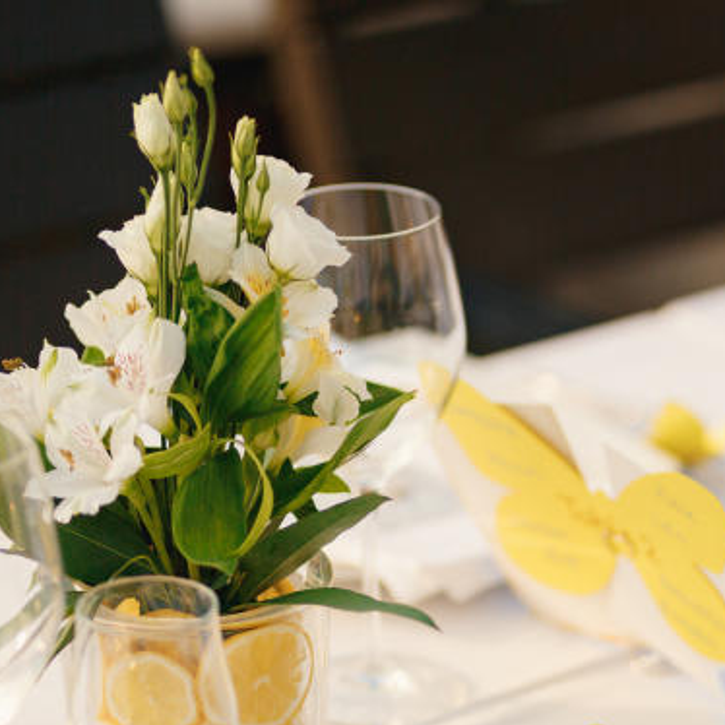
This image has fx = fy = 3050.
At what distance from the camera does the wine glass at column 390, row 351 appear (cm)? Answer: 123.0 cm
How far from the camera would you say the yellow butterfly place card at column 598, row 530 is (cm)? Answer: 126.4 cm
